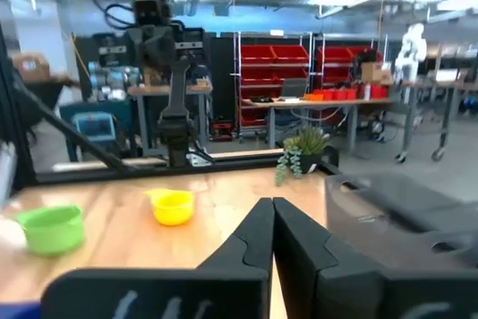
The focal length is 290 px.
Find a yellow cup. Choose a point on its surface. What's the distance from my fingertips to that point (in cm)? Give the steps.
Where the fingertips would meet: pixel (271, 208), depth ≈ 10.9 cm
Yellow cup: pixel (172, 202), depth ≈ 51.4 cm
Forward = object depth - fingertip depth = 51.4 - 10.9 = 40.5 cm
Right of the fingertips ≈ -13.7 cm
Down from the fingertips ≈ 5.8 cm
Straight-line distance = √(forward² + right² + down²) = √(40.5² + (-13.7)² + 5.8²) = 43.1 cm
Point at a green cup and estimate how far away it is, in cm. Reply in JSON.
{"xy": [42, 219], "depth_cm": 43.7}
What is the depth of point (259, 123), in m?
4.071
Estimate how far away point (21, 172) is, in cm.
64.1
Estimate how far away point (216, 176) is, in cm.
72.4
